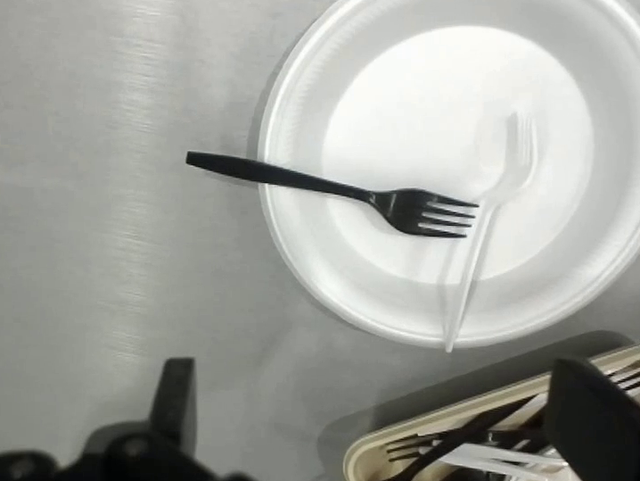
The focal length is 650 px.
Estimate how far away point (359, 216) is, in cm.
41.6
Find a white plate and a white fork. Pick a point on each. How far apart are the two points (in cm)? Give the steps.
White plate: pixel (443, 50), depth ≈ 37.2 cm
White fork: pixel (519, 126), depth ≈ 38.3 cm
Offset in the image plane ≈ 6.2 cm
Depth offset = 38.3 − 37.2 = 1.1 cm
Straight-line distance = √(offset in the image plane² + depth offset²) = √(6.2² + 1.1²) = 6.3 cm
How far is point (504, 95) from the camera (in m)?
0.377
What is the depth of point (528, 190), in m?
0.396
